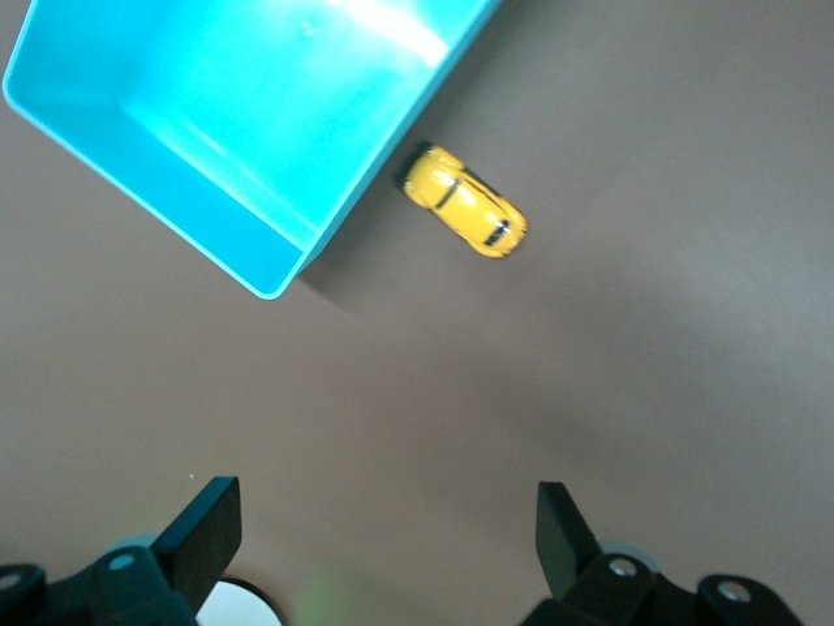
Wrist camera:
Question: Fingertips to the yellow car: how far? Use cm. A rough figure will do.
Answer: 29 cm.

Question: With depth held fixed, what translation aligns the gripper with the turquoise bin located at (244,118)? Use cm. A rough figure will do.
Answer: The move is 14 cm left and 21 cm up.

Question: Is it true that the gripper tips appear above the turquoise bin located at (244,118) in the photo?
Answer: No.

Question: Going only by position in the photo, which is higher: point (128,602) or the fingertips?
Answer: The fingertips are higher in the photo.

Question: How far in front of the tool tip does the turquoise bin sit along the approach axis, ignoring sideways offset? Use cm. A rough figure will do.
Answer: 29 cm forward.

